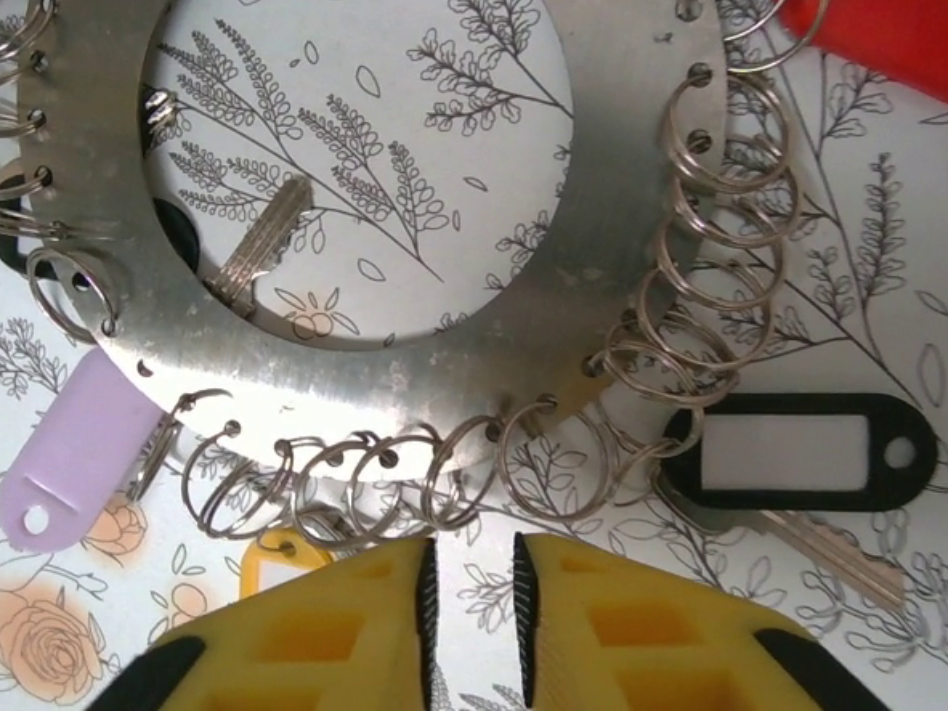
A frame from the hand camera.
Would someone who claims the grey metal plate at [629, 48] lies right of the image centre be mistaken?
[A] yes [B] no
-> B
If each half of the frame held a separate inventory, which half's inventory, right or left, would be missing the bare key at [875, 578]?
[A] right [B] left
-> B
Suppose the picture is rotated 360 degrees. Which side of the gripper would the bare key at [875, 578] then be on, right or left?
[A] right [B] left
-> A
If your eyes travel down the frame, which of the red tag at [900, 20] or the bare key at [875, 578] is the final one they meet?
[A] the red tag [B] the bare key
-> B
